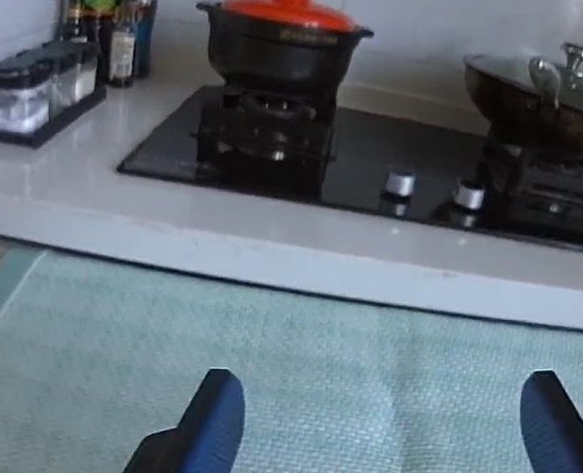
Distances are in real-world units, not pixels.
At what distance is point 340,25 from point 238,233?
1.128 feet

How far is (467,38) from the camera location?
989 millimetres

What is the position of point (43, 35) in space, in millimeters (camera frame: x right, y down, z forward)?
(-421, -327, 827)

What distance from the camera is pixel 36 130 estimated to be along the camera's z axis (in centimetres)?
67.8

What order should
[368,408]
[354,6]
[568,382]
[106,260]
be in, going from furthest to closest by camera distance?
[354,6] > [106,260] > [568,382] > [368,408]

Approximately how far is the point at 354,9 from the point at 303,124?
365mm

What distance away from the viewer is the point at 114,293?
0.527 m

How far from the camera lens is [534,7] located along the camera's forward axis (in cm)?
94.4

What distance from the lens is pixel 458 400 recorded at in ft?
1.523

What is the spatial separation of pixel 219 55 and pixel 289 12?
11.4 centimetres

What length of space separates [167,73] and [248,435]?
83.5cm

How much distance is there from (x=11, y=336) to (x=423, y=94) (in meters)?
0.862

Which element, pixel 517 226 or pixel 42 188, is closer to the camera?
pixel 42 188

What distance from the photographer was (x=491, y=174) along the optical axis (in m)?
0.814

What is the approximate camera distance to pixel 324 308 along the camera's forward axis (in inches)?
21.63

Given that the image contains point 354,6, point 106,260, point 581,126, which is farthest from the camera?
point 354,6

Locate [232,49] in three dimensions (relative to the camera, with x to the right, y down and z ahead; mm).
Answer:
(-84, -249, 722)

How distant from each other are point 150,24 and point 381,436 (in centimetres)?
85.5

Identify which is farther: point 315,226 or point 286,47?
point 286,47

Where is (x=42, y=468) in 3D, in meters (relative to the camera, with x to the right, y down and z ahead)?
(-0.180, 0.159, 0.343)

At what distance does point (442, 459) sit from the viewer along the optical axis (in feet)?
1.312

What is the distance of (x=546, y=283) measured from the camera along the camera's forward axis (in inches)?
21.75

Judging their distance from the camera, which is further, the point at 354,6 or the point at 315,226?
the point at 354,6
